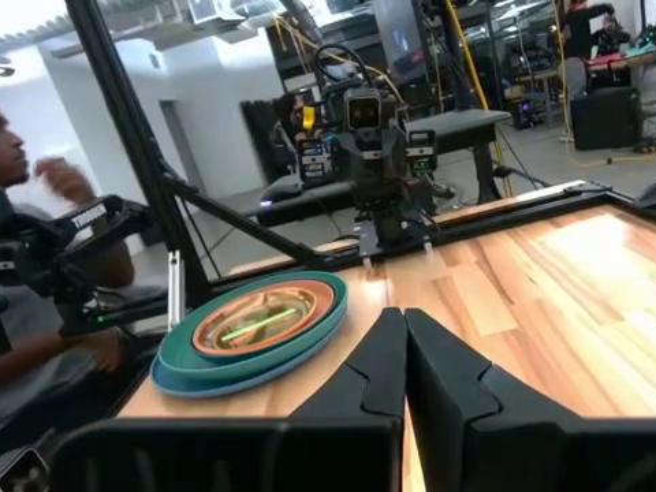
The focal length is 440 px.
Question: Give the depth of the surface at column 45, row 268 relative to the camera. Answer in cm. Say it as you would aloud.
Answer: eighty centimetres

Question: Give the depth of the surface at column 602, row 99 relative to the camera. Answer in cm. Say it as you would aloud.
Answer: three hundred sixty-nine centimetres

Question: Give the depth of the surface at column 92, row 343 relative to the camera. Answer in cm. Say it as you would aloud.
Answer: eighty-eight centimetres

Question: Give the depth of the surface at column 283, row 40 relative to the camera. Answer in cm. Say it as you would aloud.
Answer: five hundred five centimetres

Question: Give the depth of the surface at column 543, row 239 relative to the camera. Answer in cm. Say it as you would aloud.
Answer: sixty-six centimetres

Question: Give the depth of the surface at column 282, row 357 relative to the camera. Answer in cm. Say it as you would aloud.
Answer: forty-nine centimetres

